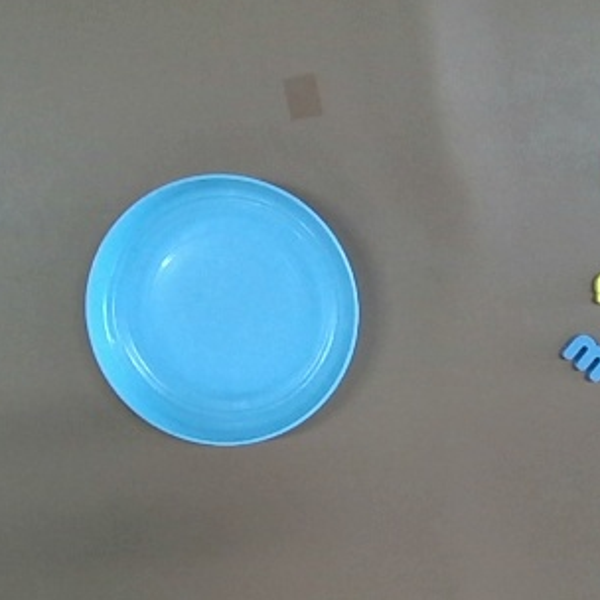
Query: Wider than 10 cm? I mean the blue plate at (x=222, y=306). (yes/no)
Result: Yes.
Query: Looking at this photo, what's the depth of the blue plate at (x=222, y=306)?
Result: 57.5 cm.
